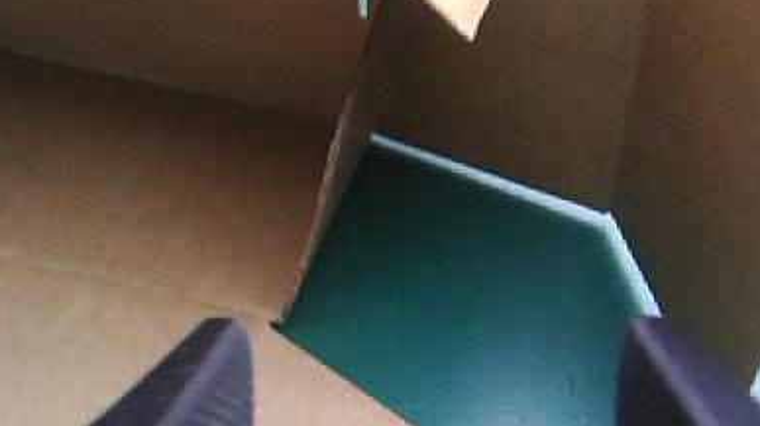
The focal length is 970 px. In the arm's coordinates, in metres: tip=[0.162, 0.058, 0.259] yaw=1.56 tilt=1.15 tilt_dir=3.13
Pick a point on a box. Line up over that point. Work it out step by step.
Box: at (95, 79)
Spot straight below the gripper: below the picture
Error right in the picture ≈ -0.138 m
Error up in the picture ≈ 0.245 m
Picture right, in the arm's axes = (cos(yaw), sin(yaw)) = (cos(1.56), sin(1.56)) = (0.011, 1.000)
Picture up, in the arm's axes = (-sin(yaw), cos(yaw)) = (-1.000, 0.011)
Move = error right × picture right + error up × picture up = -0.138 × (0.011, 1.000) + 0.245 × (-1.000, 0.011) = (-0.247, -0.135) m
Target = tip + move = (0.162, 0.058) + (-0.247, -0.135) = (-0.085, -0.077) m
Distance to move = √((-0.247)² + (-0.135)²) = 0.281 m
Already lined up (within 0.02 m)? 0.281 ≥ 0.02, so no
